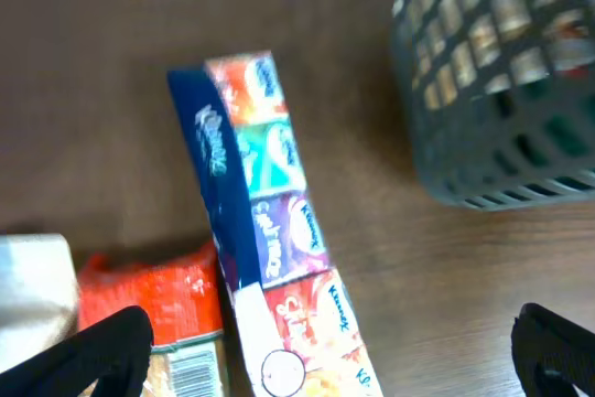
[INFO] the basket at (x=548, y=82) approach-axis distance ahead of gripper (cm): 9.9
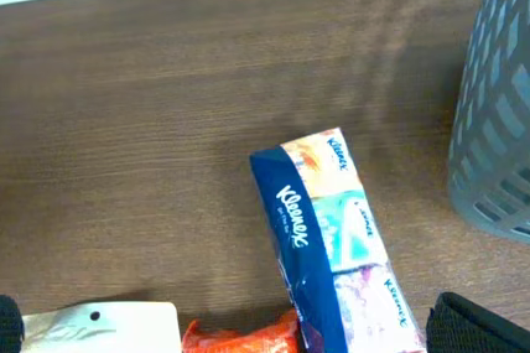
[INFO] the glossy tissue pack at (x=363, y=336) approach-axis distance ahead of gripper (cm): 10.4
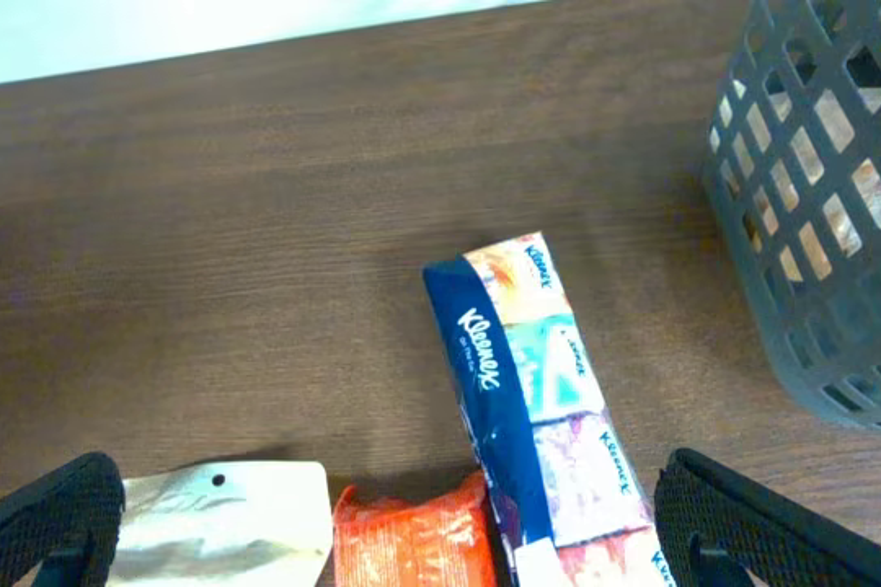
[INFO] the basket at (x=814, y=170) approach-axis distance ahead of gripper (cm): 16.5
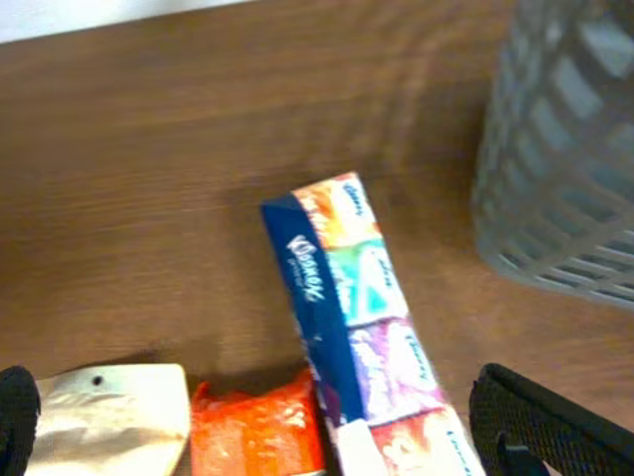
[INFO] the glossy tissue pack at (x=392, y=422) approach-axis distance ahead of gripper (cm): 9.8
